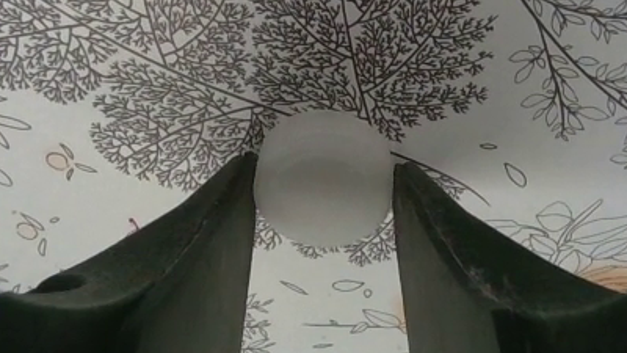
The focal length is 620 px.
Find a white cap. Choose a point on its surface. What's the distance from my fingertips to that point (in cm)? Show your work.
Where the fingertips would meet: at (323, 171), depth ≈ 14.9 cm
White cap: at (325, 176), depth ≈ 13.6 cm
Ahead = object depth - fingertip depth = 13.6 - 14.9 = -1.3 cm
Right of the fingertips ≈ 0.1 cm
Down from the fingertips ≈ 0.0 cm
Straight-line distance = √(ahead² + right² + down²) = √((-1.3)² + 0.1² + 0.0²) = 1.3 cm
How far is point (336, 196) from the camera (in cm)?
13.8
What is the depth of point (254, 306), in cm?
17.9
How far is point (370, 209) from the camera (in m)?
0.14
